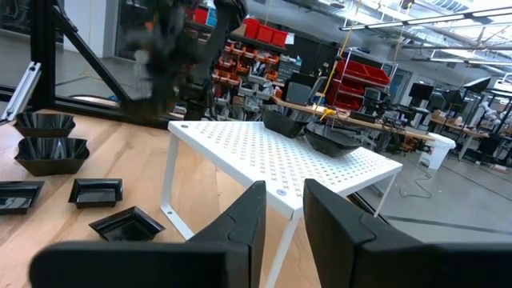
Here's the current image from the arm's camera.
Q: does the gripper need to shift left to line up with the glossy black wavy-edged mini plate @ [18, 191]
Yes or no?
A: yes
Q: how far in front of the tool tip is the glossy black wavy-edged mini plate @ [18, 191], along the approach
I need it in centimeters.
A: approximately 18.9 cm
